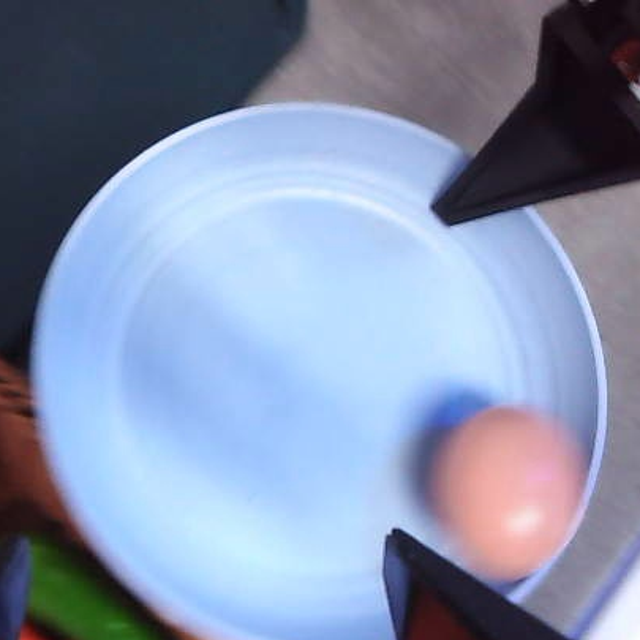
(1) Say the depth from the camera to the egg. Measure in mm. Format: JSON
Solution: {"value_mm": 227}
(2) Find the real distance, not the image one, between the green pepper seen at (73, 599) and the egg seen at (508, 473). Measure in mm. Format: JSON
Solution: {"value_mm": 167}
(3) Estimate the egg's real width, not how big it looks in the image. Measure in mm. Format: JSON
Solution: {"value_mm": 50}
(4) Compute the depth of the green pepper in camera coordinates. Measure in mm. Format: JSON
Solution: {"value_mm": 281}
